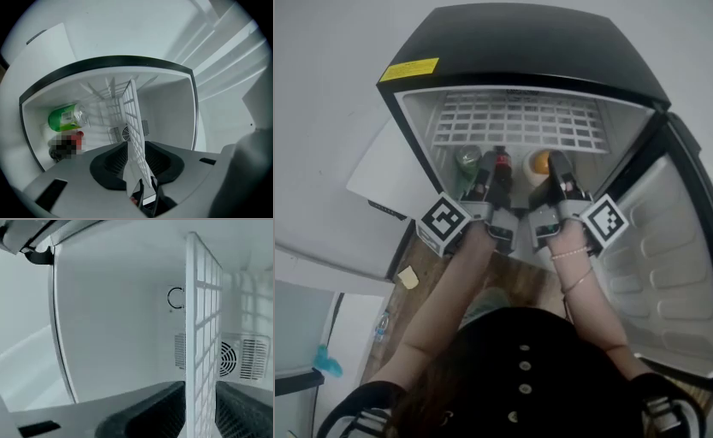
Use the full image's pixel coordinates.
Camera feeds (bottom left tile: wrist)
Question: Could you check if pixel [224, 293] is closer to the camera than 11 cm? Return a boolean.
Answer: False

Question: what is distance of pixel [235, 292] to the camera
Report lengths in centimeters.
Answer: ~23.2 cm.

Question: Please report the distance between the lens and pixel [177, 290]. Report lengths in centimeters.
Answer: ~30.8 cm.

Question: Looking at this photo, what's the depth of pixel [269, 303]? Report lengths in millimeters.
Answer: ~196 mm.

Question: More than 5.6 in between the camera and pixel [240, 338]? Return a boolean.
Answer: True

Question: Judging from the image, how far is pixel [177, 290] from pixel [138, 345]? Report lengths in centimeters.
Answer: ~14.6 cm.

